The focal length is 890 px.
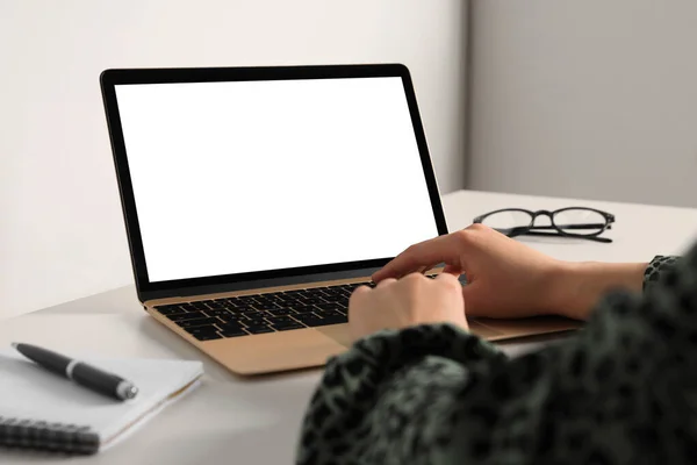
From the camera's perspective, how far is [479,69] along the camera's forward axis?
3.43 meters

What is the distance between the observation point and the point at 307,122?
3.44 feet

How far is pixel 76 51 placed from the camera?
1.86m

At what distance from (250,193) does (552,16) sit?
246 cm

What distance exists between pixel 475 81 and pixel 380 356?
3059 millimetres

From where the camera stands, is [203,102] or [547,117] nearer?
[203,102]

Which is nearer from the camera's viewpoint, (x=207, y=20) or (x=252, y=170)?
(x=252, y=170)

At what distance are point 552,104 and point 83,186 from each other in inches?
75.4

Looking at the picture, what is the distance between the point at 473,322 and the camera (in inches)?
33.5

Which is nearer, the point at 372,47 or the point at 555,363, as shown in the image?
the point at 555,363

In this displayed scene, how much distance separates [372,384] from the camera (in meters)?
0.48

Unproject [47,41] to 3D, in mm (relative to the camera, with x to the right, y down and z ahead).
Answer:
(-605, -384, 1778)

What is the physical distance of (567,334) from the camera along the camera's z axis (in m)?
0.82

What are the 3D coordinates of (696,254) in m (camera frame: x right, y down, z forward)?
(0.12, 0.01, 0.30)

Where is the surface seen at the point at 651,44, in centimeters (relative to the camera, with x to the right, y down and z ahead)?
(103, -64, 300)

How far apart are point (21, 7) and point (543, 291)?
1.27m

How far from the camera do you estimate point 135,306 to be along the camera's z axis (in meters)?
0.94

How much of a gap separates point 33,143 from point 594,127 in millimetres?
2070

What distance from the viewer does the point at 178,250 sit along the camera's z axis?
927 millimetres

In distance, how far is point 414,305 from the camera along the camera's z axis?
67cm

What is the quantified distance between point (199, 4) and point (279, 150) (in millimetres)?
1293

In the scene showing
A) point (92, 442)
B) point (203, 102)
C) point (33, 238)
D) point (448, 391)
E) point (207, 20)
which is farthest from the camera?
point (207, 20)

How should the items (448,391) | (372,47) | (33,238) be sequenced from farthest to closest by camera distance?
1. (372,47)
2. (33,238)
3. (448,391)
